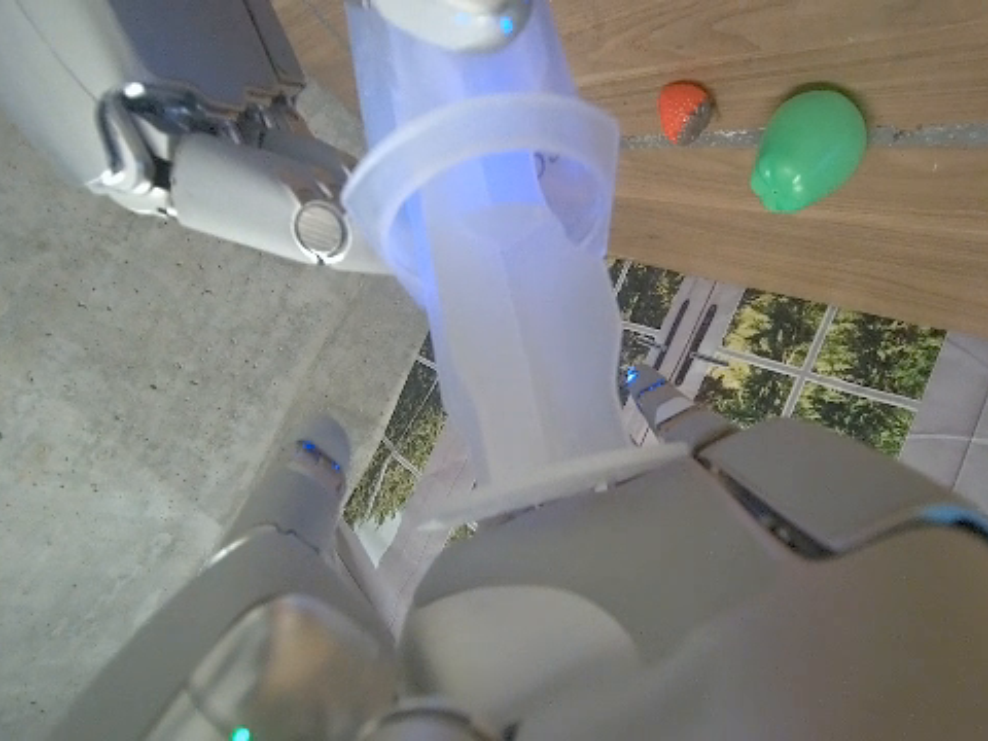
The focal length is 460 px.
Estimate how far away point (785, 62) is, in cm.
32.9
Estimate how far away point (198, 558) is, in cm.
94.6
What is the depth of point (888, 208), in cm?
39.6
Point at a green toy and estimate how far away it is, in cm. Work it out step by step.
Pixel: (816, 134)
Endpoints: (772, 117), (839, 184)
Span in the image = √((839 - 772)² + (184 - 117)²) = 95 px
Actual span ≈ 6.5 cm
Depth = focal length · actual span / span in the image = 460 · 6.5 / 95 = 31.5 cm
